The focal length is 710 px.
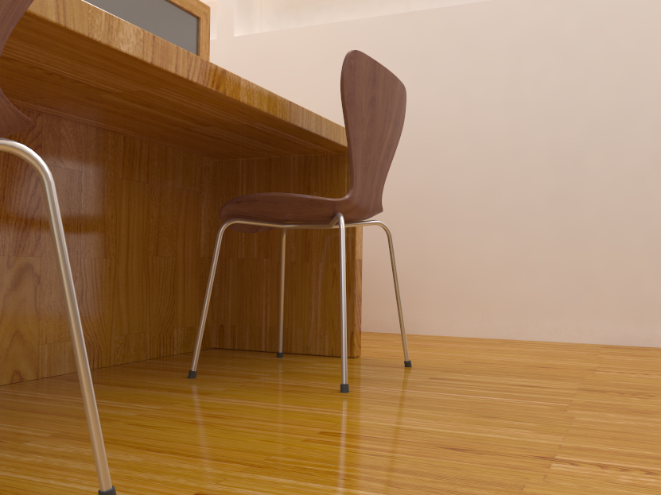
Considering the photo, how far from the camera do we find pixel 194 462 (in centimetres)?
86

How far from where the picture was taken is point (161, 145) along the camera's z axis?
1.86 meters

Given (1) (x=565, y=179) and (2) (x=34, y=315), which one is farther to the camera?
(1) (x=565, y=179)

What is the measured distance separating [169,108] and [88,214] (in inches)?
14.3

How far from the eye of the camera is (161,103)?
1375mm

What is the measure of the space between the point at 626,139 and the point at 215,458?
195 centimetres

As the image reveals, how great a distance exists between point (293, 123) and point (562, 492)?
102cm

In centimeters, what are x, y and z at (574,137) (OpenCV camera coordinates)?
(83, -37, 241)

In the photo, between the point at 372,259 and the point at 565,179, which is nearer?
the point at 565,179

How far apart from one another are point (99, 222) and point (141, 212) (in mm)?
155

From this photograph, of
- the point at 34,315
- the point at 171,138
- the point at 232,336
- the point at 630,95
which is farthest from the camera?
the point at 630,95

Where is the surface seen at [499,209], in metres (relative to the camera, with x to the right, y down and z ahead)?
(0.60, -0.13, 2.51)

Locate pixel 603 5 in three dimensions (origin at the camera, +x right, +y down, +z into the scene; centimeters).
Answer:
(91, -81, 239)

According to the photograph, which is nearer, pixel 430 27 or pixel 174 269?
pixel 174 269

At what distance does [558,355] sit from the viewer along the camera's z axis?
2.03m

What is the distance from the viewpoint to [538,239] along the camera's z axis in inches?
96.4

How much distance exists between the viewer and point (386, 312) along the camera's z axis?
2.66 meters

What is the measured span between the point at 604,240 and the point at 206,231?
1314mm

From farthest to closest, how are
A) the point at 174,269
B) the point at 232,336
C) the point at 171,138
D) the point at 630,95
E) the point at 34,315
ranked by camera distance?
the point at 630,95, the point at 232,336, the point at 174,269, the point at 171,138, the point at 34,315

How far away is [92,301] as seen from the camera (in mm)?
1619

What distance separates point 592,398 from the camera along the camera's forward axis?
1.35 meters

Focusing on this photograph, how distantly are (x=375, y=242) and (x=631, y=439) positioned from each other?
1.72m

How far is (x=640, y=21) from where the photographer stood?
7.69ft
